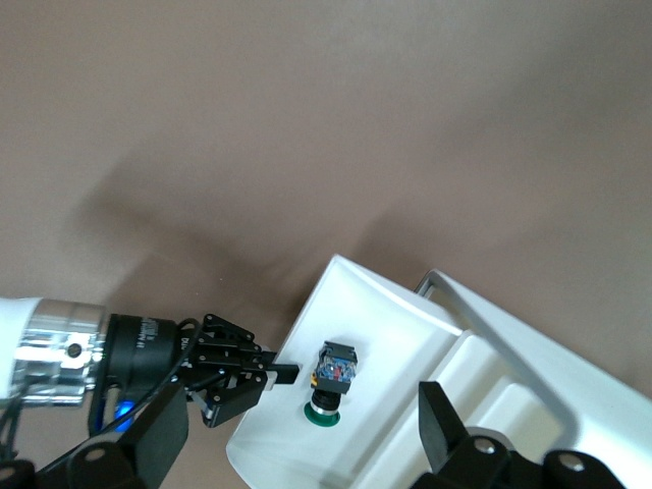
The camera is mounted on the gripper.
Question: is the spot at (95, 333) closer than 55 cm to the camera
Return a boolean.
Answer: True

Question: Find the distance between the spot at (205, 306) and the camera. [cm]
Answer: 48.1

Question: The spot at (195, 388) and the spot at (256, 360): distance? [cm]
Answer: 5.9

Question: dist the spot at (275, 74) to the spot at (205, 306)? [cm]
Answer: 27.9

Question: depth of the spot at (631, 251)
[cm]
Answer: 48.1

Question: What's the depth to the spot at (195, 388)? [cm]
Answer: 31.6

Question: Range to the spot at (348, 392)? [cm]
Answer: 42.6

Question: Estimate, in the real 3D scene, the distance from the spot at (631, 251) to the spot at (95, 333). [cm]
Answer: 58.3

